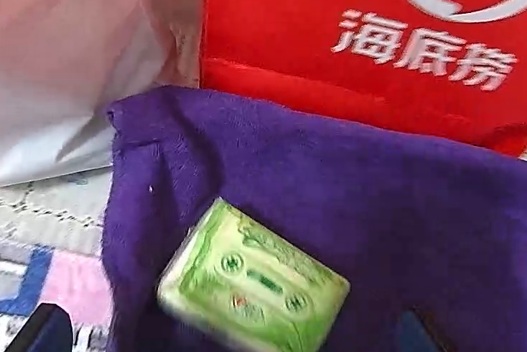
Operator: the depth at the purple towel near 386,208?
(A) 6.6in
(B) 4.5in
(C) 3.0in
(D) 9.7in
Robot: D
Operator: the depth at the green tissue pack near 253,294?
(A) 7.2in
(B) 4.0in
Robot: A
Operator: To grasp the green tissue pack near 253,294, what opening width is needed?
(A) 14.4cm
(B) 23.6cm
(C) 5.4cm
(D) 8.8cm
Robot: C
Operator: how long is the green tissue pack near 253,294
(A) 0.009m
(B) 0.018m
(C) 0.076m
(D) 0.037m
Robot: C
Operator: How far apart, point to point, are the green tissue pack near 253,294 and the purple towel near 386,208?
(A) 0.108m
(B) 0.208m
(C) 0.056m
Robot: A
